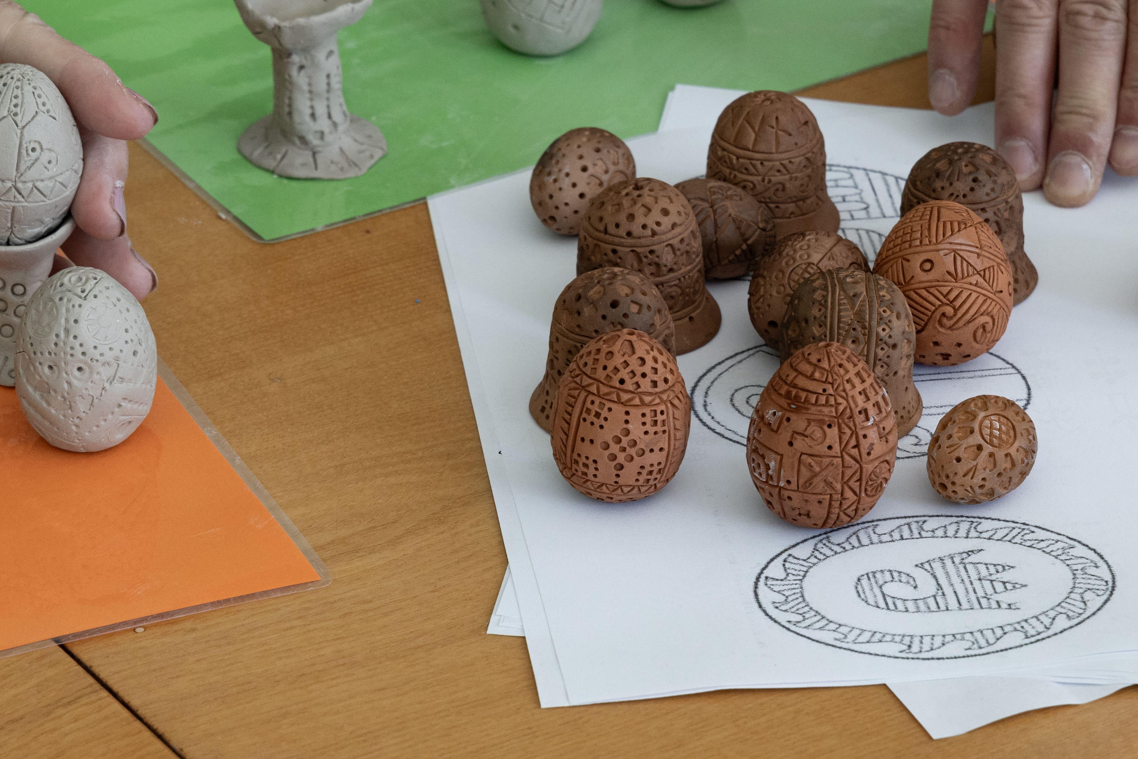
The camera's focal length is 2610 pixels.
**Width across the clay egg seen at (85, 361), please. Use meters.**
0.040 m

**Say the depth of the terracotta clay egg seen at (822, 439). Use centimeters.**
72.2 cm

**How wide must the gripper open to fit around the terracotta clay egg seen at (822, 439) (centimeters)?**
4.2 cm

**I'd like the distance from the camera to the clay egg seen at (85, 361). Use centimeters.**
74.8 cm

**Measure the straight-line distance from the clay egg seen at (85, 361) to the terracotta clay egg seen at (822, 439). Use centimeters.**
21.1 cm

